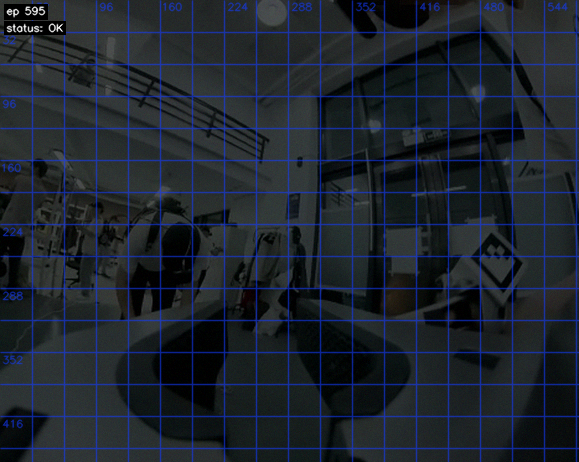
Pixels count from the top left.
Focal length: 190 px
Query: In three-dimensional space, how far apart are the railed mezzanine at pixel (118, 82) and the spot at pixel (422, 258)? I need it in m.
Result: 5.02
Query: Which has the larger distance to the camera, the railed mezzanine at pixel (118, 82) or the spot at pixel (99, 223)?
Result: spot at pixel (99, 223)
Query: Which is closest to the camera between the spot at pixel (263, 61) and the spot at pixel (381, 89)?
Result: spot at pixel (381, 89)
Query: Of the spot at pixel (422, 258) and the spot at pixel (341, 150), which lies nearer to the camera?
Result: spot at pixel (422, 258)
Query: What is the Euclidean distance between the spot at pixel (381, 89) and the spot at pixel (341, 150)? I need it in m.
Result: 1.37
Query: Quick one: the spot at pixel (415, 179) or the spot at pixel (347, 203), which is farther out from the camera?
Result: spot at pixel (347, 203)
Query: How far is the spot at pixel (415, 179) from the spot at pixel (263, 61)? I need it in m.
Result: 4.04
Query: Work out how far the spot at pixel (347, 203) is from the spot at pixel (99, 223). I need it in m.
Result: 4.24
